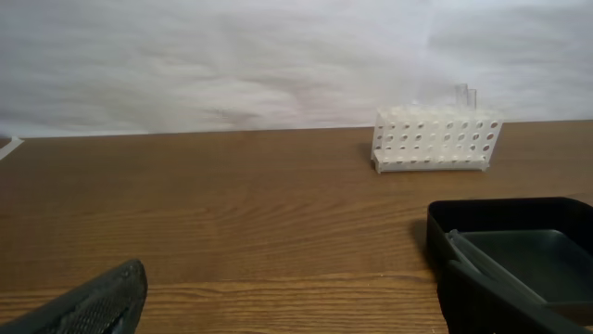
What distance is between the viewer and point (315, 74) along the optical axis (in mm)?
583

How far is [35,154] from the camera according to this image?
0.569 meters

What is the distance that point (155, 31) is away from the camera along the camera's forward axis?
0.533 m

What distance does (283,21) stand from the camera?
0.533 meters

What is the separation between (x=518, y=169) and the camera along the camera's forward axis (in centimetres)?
48.5

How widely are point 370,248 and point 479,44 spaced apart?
476 millimetres

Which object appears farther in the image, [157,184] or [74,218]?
[157,184]

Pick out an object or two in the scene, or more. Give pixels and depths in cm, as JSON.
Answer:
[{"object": "rack", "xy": [435, 139], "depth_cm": 45.8}, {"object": "tray", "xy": [519, 212], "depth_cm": 35.0}, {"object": "tube", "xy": [482, 264], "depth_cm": 31.4}]

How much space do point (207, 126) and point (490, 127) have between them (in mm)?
511

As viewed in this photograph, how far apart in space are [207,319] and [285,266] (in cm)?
9.4

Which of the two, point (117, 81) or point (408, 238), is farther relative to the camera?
point (117, 81)

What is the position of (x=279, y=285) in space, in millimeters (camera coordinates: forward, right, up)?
(306, -11, -119)

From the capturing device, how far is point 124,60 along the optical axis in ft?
1.830

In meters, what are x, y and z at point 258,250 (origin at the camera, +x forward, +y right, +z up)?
(0.346, -0.036, -0.096)

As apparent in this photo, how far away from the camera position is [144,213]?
1.343 feet

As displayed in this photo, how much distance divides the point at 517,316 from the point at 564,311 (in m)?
0.272

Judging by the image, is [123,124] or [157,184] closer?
[157,184]

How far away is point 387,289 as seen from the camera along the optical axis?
29.7 cm
